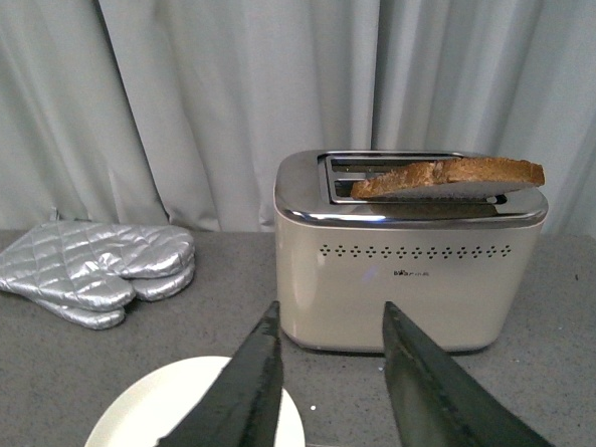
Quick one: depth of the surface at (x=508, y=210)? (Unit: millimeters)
346

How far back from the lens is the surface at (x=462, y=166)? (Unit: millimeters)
263

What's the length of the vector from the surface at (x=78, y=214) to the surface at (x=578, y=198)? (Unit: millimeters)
811

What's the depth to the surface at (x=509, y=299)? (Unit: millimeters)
397

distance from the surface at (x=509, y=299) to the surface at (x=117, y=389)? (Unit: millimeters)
402

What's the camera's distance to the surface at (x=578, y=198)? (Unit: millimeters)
650

